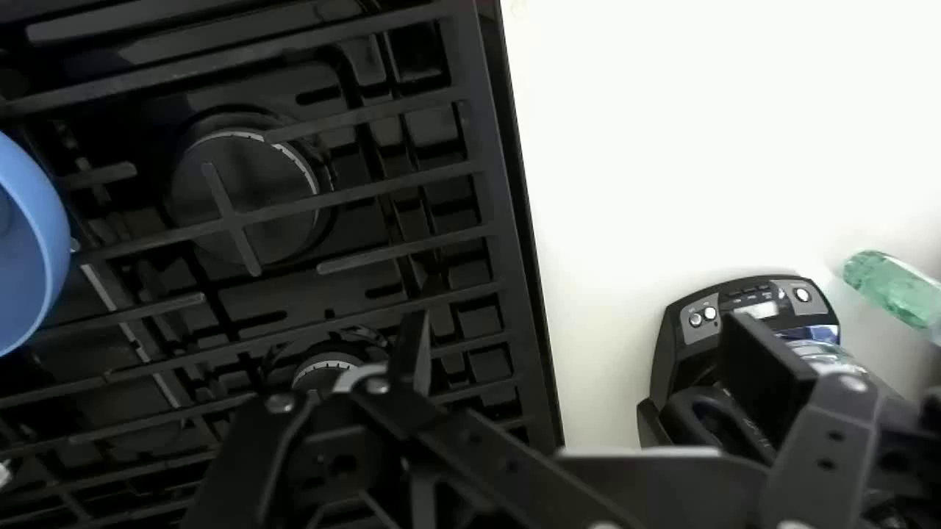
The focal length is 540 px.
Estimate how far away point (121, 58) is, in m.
0.354
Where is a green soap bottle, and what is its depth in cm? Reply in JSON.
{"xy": [893, 286], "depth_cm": 44.6}
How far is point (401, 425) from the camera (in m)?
0.101
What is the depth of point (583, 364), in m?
0.531
